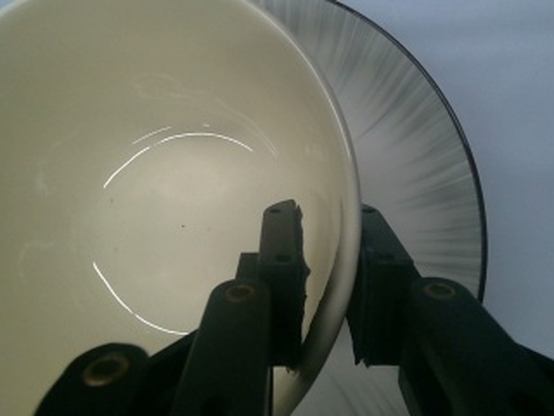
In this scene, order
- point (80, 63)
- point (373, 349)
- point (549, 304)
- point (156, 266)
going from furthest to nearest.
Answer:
point (156, 266) > point (549, 304) > point (80, 63) > point (373, 349)

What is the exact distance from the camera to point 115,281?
0.161 metres

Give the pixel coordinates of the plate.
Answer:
(425, 174)

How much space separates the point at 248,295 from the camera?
0.066 meters

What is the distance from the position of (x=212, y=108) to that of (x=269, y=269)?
7.0 centimetres

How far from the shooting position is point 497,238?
13.5 cm

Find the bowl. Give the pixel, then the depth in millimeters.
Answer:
(135, 215), 151 millimeters

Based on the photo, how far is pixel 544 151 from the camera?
0.440 ft

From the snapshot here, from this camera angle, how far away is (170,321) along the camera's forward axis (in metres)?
0.157

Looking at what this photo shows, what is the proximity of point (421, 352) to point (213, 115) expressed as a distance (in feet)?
0.317

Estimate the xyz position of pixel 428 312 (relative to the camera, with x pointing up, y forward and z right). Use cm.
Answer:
(-1.7, 6.1, 2.5)

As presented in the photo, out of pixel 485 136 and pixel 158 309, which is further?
pixel 158 309

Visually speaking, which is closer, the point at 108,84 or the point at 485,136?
the point at 108,84

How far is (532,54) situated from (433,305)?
12.6 cm

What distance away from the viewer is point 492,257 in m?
0.135

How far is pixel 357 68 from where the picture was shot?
0.131 m

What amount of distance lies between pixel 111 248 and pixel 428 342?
0.134 m

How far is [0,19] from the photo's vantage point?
89mm

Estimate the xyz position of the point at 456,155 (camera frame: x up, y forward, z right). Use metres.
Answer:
(0.016, 0.115, 0.055)
